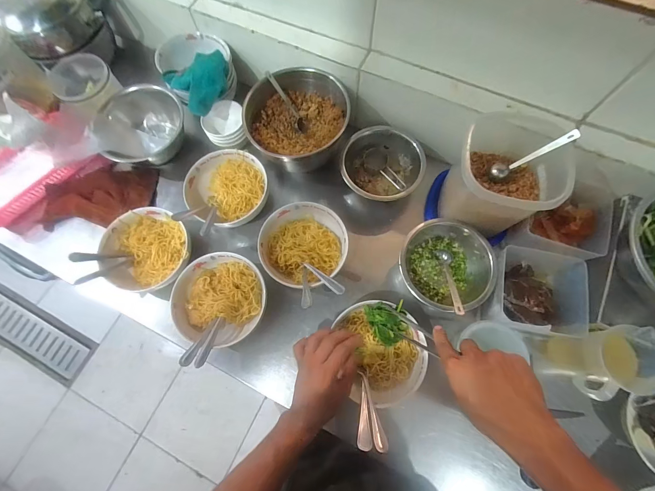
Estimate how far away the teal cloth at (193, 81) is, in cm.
61.3
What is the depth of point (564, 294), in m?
0.510
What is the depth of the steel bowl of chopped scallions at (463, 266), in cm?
57.7
